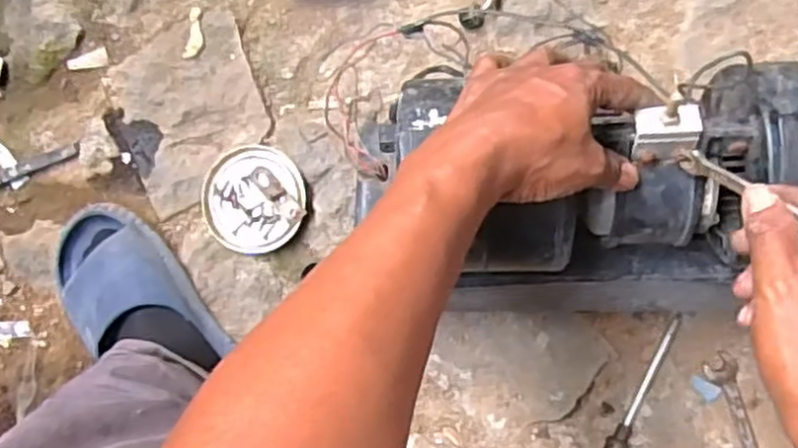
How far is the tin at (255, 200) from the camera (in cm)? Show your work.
Endpoints: (255, 144), (255, 256)
Real size ≈ 11.2 cm
Size in the image = 256 - 144 = 112 px
Focal length ≈ 730 px
Distance = focal length * real size / size in the image = 730 * 11.2 / 112 = 73.0 cm
